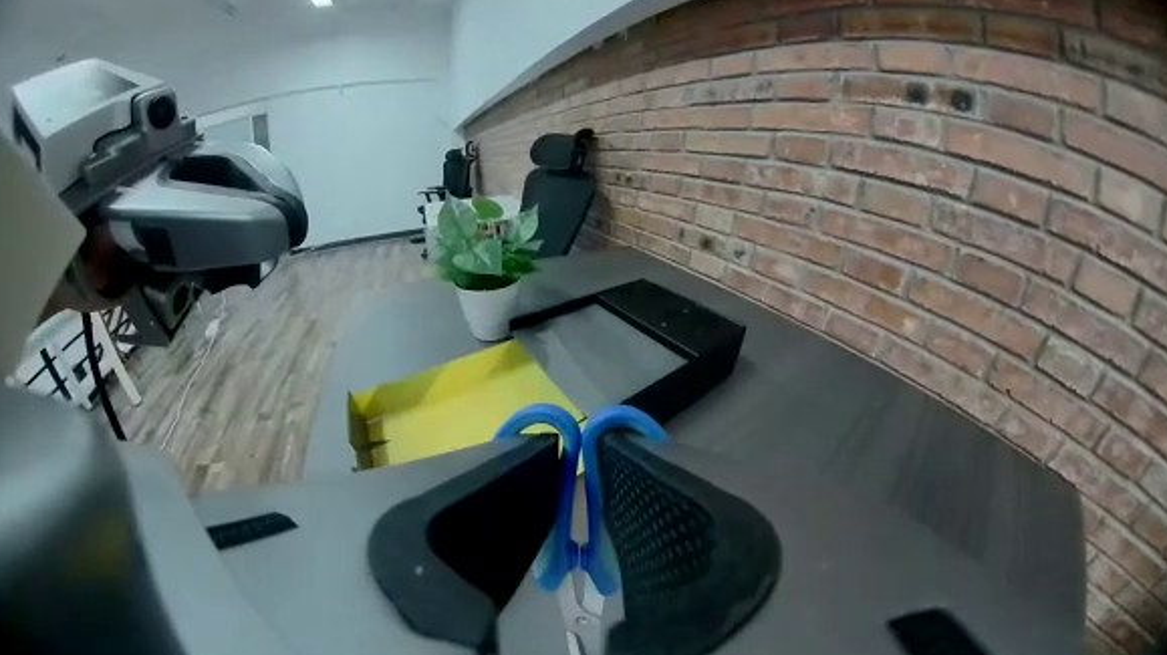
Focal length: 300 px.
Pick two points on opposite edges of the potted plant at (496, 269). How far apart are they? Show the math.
Real span: about 14.3 cm
Edge pixels: (438, 269), (535, 269)
Span in the image = 535 - 438 = 97 px
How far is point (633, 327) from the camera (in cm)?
41.1
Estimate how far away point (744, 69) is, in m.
0.512
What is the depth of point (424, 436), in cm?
29.8
